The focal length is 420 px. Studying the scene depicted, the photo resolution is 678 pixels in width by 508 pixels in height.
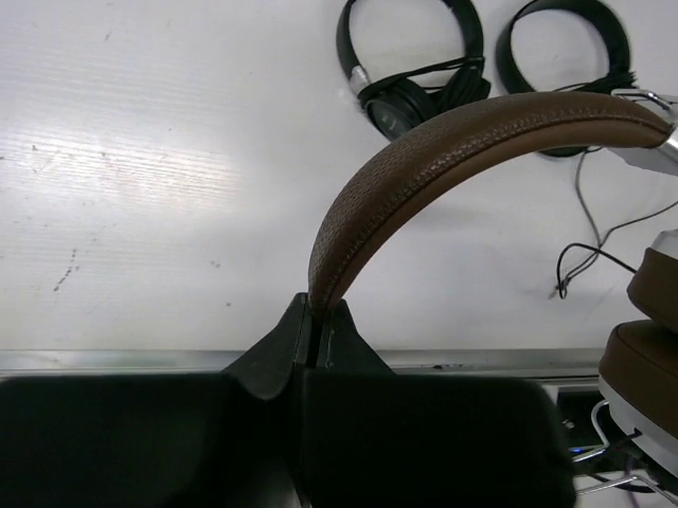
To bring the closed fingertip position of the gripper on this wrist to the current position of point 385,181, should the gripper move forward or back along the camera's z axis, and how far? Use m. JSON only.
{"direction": "back", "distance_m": 0.040}

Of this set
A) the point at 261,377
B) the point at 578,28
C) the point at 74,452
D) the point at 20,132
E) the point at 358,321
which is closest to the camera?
the point at 74,452

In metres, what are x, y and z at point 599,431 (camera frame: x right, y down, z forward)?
(0.333, 0.223, 0.528)

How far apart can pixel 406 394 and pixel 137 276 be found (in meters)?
0.386

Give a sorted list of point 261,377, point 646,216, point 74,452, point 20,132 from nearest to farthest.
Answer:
point 74,452, point 261,377, point 20,132, point 646,216

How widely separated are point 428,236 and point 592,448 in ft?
1.190

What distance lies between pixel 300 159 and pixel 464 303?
0.790 ft

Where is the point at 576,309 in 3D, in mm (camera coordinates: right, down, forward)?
(297, 65, 516)

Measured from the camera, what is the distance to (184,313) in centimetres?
38.7

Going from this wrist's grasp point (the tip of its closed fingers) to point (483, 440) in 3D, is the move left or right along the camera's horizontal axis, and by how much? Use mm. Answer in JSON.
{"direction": "right", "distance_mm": 17}

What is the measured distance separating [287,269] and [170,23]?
24.1cm

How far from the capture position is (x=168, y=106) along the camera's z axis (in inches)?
14.31

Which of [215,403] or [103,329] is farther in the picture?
[103,329]

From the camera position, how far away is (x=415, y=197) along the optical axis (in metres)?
0.108

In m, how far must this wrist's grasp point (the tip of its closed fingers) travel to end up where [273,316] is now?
0.271

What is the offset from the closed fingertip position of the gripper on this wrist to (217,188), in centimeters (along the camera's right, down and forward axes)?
(-10.6, -8.0, 23.3)

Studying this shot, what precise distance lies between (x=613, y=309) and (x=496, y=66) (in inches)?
13.48

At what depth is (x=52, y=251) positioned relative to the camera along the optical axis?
351 mm

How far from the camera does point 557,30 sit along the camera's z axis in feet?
1.520

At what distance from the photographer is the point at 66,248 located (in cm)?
35.3

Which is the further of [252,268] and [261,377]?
[252,268]

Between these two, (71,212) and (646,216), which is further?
(646,216)

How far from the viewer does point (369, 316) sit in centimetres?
43.9

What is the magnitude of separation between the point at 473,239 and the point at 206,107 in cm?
30.6

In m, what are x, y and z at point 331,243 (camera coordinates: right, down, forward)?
(-0.002, -0.004, 0.115)

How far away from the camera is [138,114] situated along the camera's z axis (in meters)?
0.358

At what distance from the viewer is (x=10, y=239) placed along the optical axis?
0.341 metres
